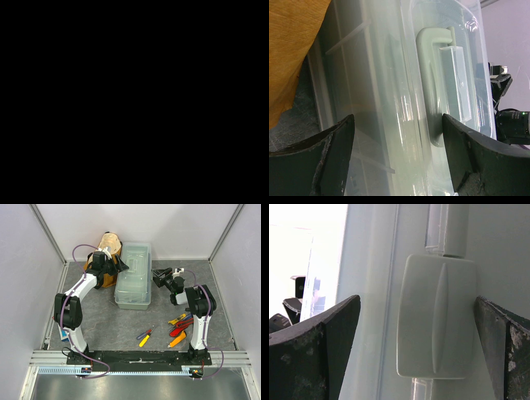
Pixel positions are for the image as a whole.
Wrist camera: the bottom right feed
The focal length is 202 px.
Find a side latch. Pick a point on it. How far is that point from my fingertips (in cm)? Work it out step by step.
Where the fingertips would meet: pixel (415, 300), depth ≈ 14.9 cm
Side latch: pixel (438, 314), depth ≈ 14.7 cm
Ahead = object depth − fingertip depth = 14.7 − 14.9 = -0.2 cm
Right of the fingertips ≈ 1.6 cm
Down from the fingertips ≈ 1.0 cm
Total distance = √(ahead² + right² + down²) = √((-0.2)² + 1.6² + 1.0²) = 1.9 cm
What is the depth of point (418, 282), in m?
0.15
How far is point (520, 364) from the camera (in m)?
0.08
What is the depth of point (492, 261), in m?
0.17
